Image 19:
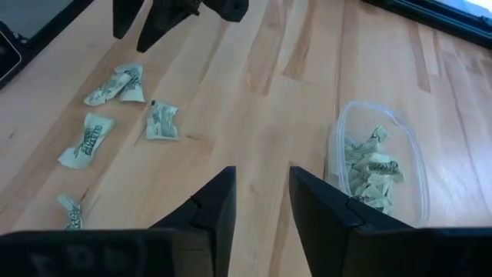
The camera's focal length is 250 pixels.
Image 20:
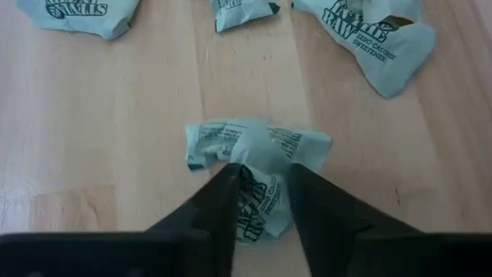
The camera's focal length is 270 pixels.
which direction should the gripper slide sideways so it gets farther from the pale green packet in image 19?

right

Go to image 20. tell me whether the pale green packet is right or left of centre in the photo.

left

